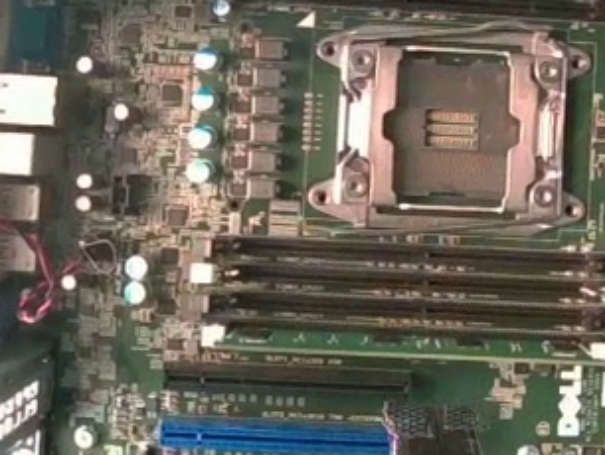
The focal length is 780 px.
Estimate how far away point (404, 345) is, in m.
0.29
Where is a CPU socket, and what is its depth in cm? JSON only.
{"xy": [449, 113], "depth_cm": 29.3}
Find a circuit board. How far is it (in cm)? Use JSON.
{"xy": [402, 143], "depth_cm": 29.2}
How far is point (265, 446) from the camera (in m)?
0.28
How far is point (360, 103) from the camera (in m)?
0.29
